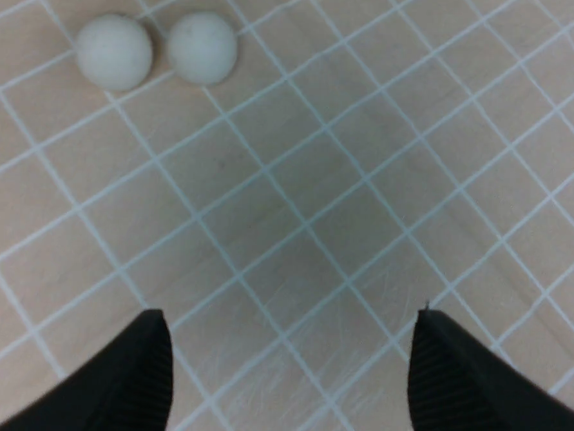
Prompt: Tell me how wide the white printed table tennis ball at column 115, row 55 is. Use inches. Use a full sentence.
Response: Side to side, the width of the white printed table tennis ball at column 115, row 55 is about 1.5 in.

